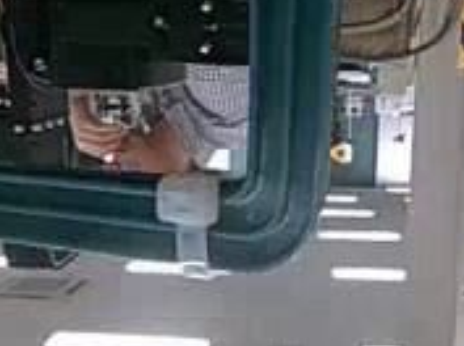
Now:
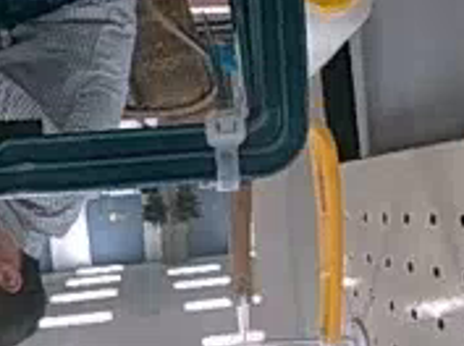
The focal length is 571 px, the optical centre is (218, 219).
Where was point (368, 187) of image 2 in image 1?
out of view
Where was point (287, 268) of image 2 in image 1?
[446, 210]
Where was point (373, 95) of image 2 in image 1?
out of view
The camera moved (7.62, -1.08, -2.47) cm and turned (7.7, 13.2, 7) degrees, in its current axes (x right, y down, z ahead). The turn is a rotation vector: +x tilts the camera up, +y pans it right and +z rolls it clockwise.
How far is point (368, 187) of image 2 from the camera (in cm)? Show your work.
Match in image 1: out of view, so can't triangulate
Depth ≈ 38.2 cm
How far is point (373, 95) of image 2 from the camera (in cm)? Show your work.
Match in image 1: out of view, so can't triangulate
Depth ≈ 42.6 cm
